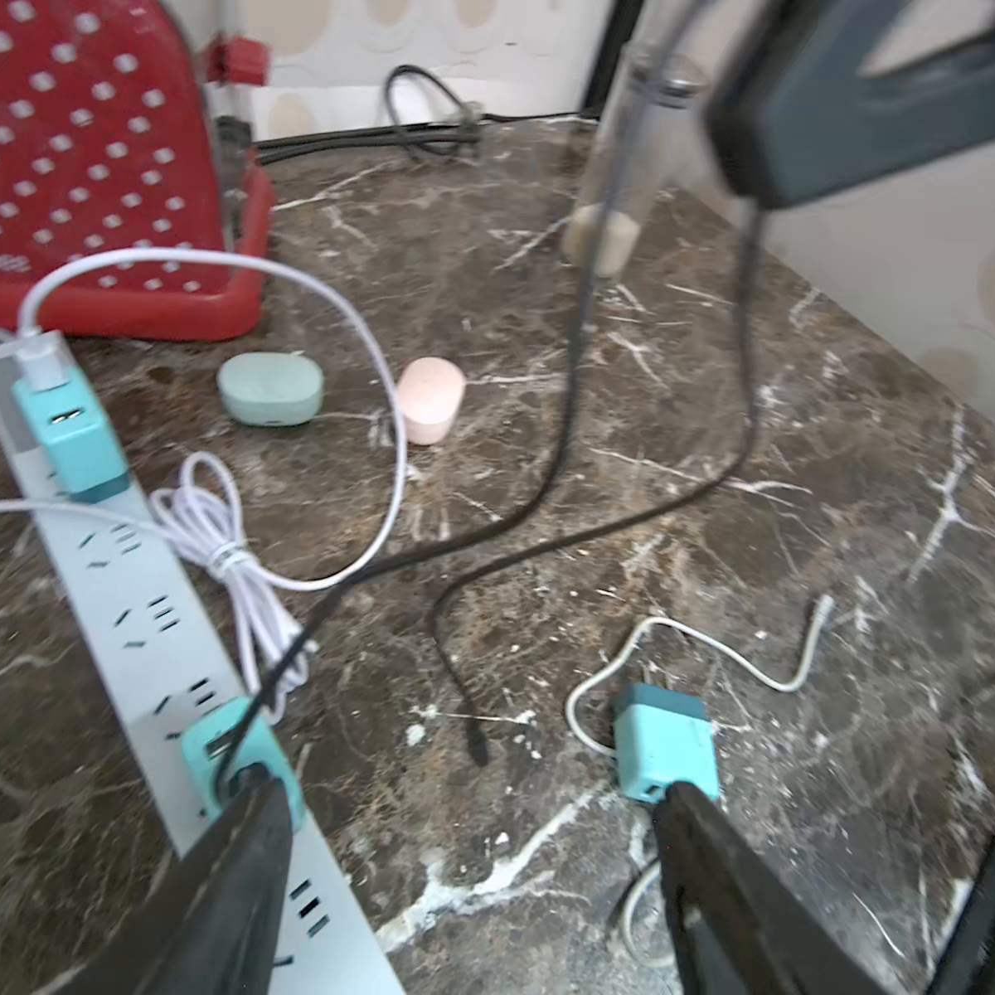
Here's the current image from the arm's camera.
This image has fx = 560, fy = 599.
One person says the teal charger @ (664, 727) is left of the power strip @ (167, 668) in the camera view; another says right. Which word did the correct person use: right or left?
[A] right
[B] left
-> [A] right
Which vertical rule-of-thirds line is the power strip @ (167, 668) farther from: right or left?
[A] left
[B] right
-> [B] right
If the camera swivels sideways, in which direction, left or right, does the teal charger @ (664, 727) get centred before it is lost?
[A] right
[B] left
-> [A] right
